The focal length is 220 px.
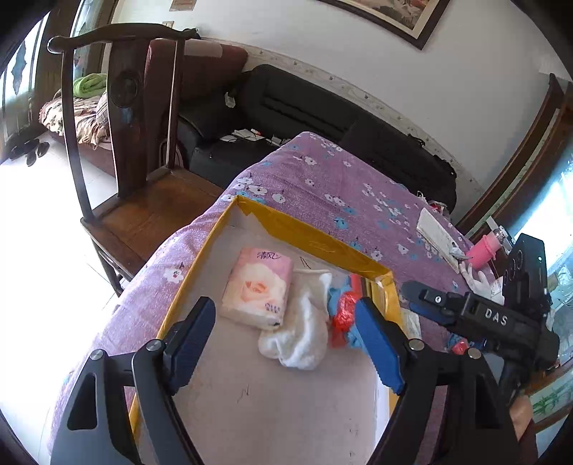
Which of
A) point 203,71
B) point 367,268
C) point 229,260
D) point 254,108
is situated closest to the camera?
point 229,260

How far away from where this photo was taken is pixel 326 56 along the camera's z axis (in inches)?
47.01

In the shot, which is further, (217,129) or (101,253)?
(217,129)

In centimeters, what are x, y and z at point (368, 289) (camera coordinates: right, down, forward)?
(10.7, 6.4, 26.6)

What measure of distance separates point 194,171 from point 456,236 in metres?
1.278

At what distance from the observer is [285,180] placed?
1.218 feet

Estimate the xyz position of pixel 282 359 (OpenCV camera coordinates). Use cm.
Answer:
(-0.3, 10.5, 17.4)

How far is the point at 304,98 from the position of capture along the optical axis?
128.2 centimetres

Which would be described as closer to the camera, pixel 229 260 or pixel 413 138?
pixel 229 260

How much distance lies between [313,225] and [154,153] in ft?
3.804

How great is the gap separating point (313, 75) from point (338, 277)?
1.676 meters

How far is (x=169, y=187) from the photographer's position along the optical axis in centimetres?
65.1

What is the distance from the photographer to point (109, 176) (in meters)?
1.137

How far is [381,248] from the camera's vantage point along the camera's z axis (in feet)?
1.220

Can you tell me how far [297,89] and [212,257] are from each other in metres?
1.505

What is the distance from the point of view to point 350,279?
0.883ft

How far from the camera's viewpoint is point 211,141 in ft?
3.555

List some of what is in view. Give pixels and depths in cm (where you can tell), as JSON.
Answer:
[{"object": "pink tissue pack", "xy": [258, 288], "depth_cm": 19.3}, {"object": "yellow-rimmed tray", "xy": [315, 243], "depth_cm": 27.1}, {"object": "wooden chair", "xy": [136, 150], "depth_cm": 49.8}, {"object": "pink cup", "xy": [484, 252]}, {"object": "white cloth", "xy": [304, 333], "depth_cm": 18.5}]
